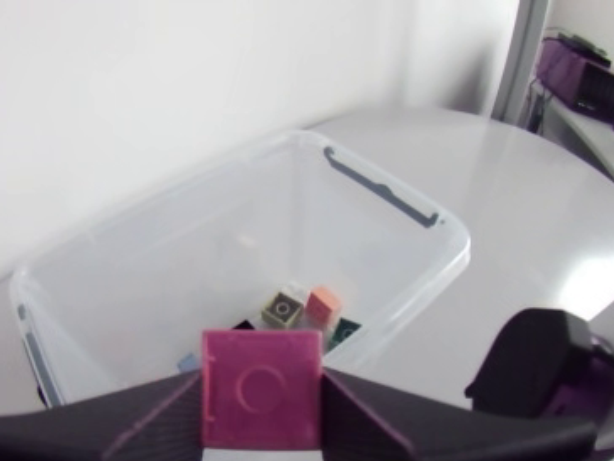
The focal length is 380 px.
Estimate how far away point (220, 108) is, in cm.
55.7
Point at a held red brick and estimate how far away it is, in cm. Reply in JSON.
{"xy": [263, 387], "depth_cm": 9.9}
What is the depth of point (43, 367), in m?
0.193
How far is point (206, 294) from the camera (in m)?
0.362
